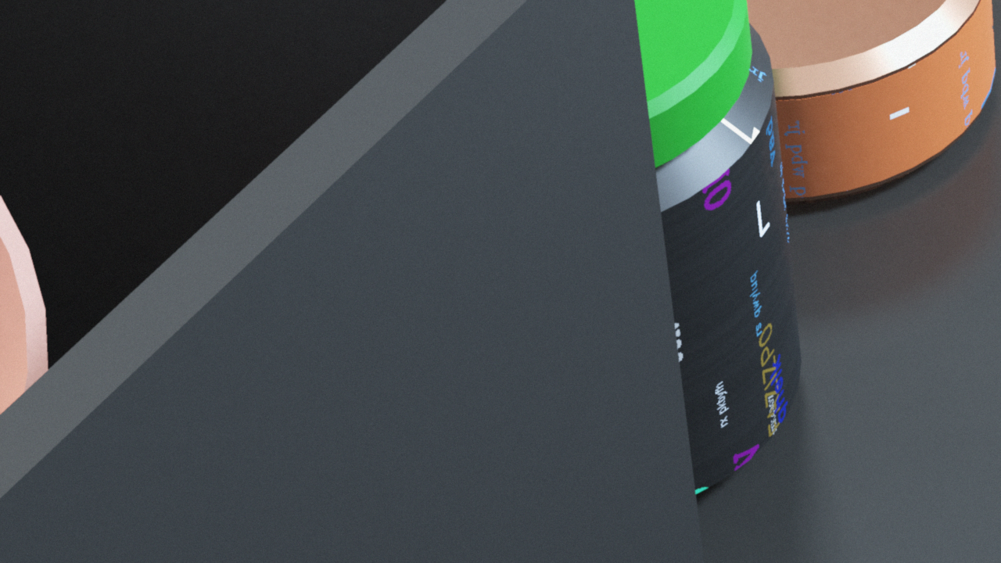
**Question:** Has the spot at pixel (x=141, y=169) got more than 21 inches of space between it and the camera? Yes or no?
**Answer:** yes

**Question:** Does the spot at pixel (x=127, y=236) or the spot at pixel (x=37, y=342) sit farther from the camera?
**Answer:** My answer is the spot at pixel (x=127, y=236).

**Question:** What is the distance between the camera and the spot at pixel (x=926, y=420)?
**Answer:** About 31.4 inches from the camera.

